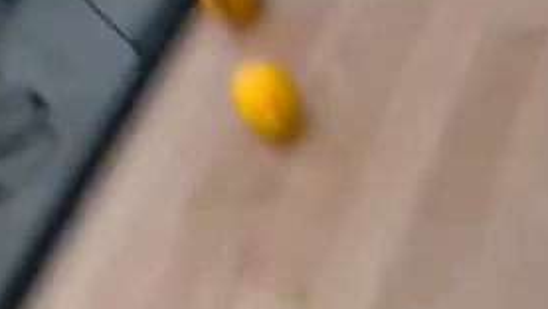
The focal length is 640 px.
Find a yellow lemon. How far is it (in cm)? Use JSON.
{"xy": [264, 88], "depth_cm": 49.3}
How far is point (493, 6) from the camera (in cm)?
49.4
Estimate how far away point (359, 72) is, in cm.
52.1
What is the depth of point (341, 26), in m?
0.557
